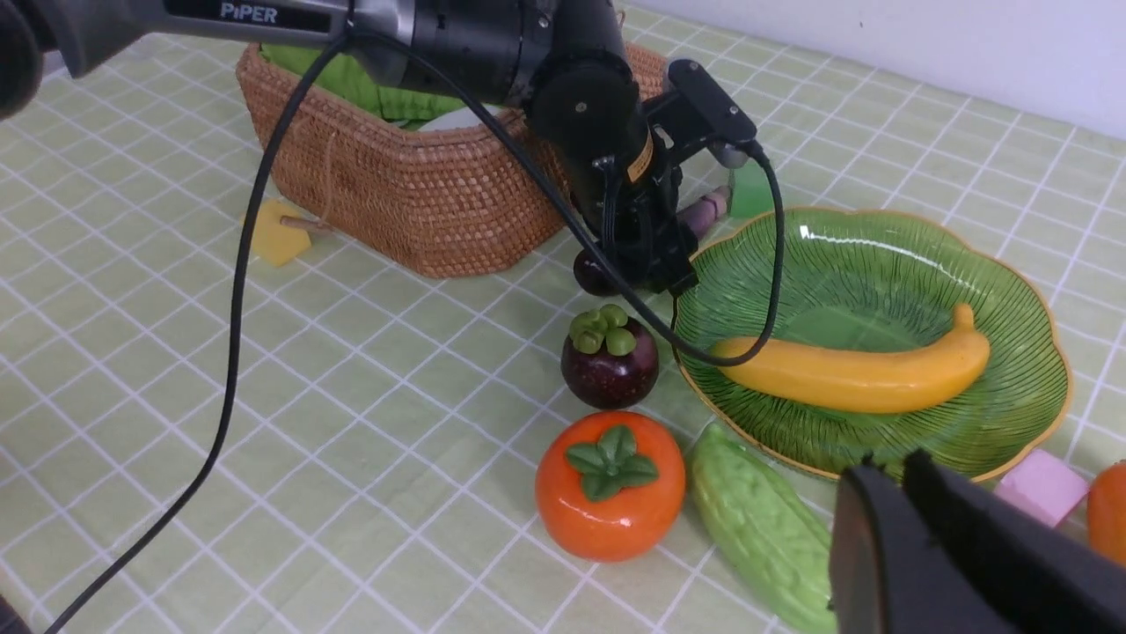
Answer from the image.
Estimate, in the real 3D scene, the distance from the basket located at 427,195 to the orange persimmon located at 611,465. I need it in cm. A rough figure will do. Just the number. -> 24
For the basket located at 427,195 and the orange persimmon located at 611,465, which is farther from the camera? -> basket
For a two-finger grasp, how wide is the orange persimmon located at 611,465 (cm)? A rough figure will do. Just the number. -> 8
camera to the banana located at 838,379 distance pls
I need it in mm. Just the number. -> 494
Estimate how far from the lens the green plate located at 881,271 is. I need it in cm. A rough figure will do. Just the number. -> 60
